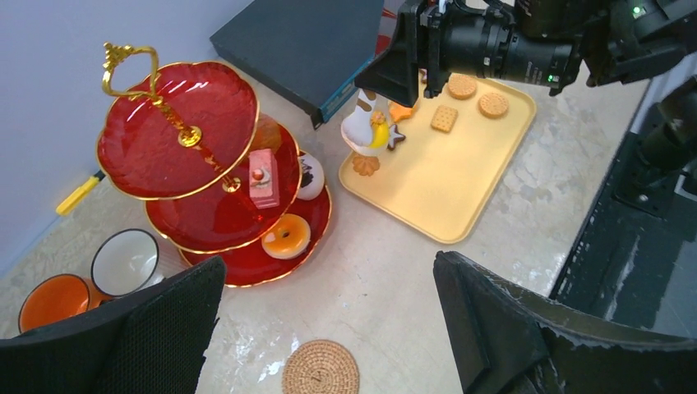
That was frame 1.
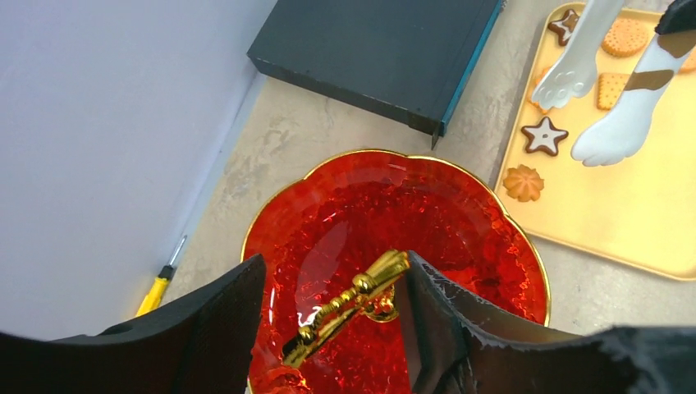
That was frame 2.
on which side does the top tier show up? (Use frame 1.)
Left.
